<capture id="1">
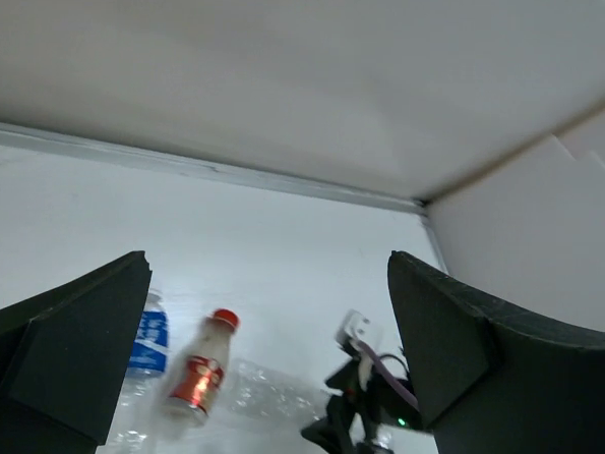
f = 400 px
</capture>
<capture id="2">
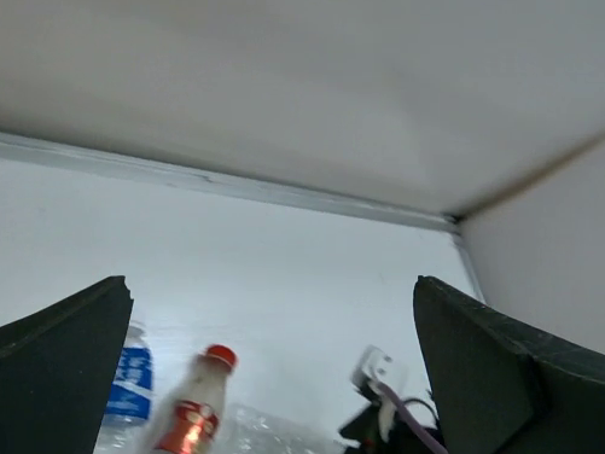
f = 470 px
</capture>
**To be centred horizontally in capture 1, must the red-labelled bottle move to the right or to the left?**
right

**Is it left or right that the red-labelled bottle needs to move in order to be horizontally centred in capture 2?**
right

